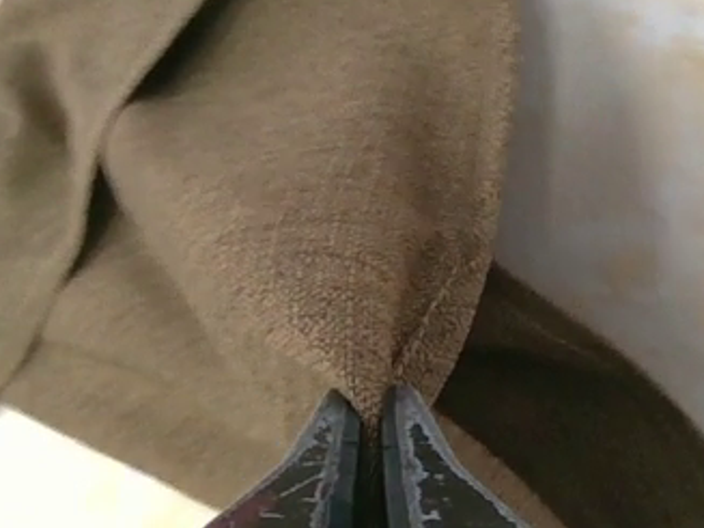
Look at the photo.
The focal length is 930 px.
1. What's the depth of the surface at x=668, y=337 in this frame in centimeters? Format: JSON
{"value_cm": 20.9}
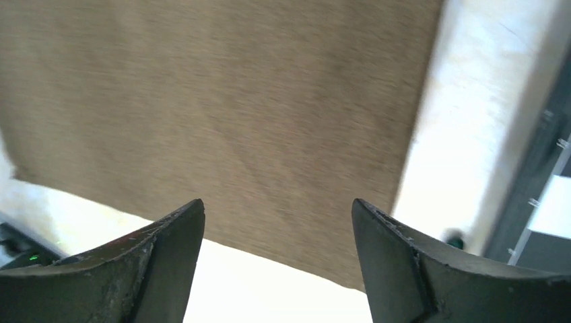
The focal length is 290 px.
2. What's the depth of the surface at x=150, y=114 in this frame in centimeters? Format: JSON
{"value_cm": 26.6}
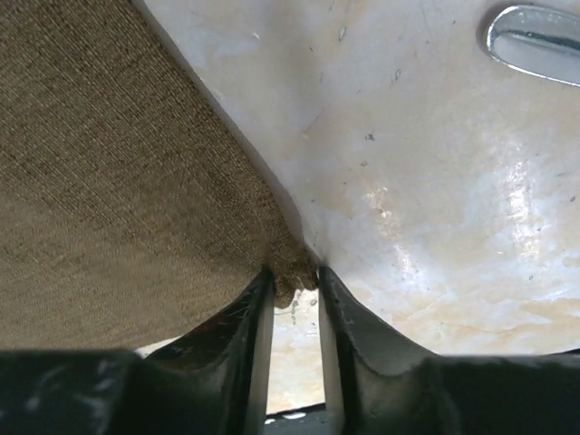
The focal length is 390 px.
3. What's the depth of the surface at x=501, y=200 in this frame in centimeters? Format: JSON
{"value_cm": 12.2}
